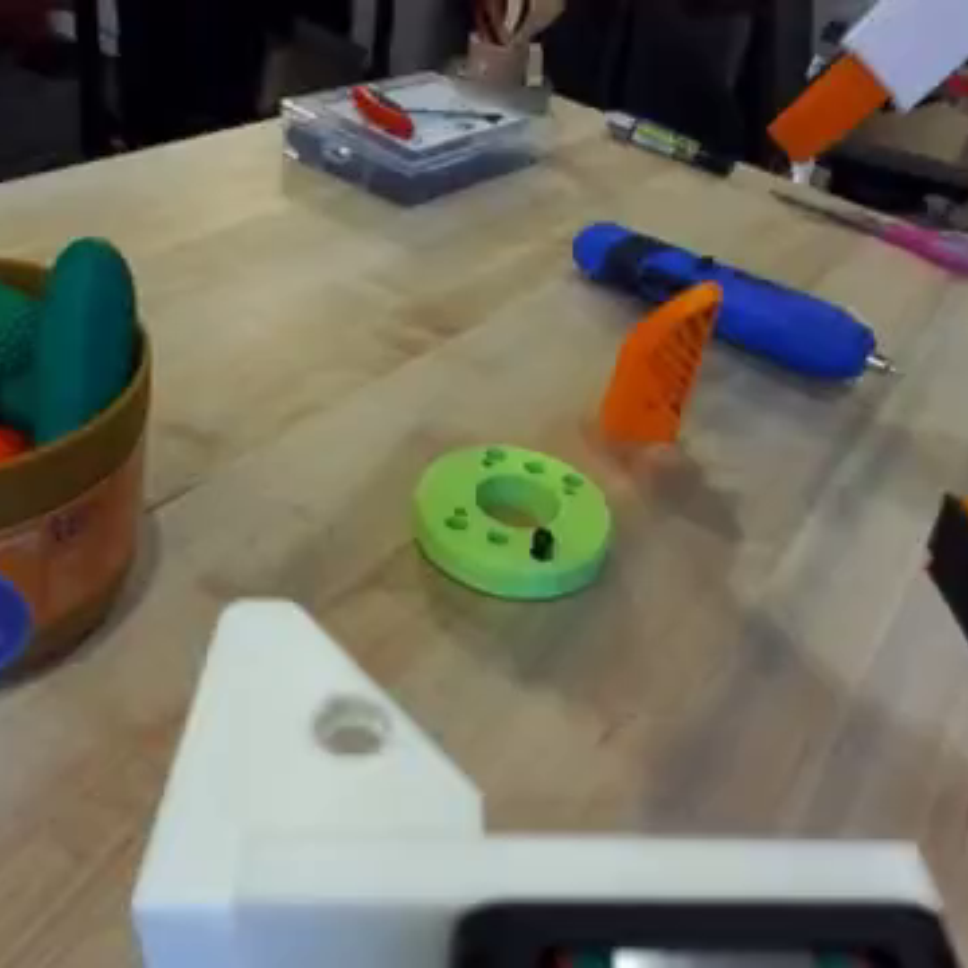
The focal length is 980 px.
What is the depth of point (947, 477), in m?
0.552
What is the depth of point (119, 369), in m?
0.322
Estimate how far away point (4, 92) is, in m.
2.896
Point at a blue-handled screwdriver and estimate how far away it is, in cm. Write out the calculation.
Pixel: (775, 324)
Opposite edges: (573, 241), (893, 369)
Size in the image = √((893 − 573)² + (369 − 241)²) = 345 px
Physical size ≈ 22.6 cm
Depth = focal length × physical size / size in the image = 980 × 22.6 / 345 = 64.2 cm
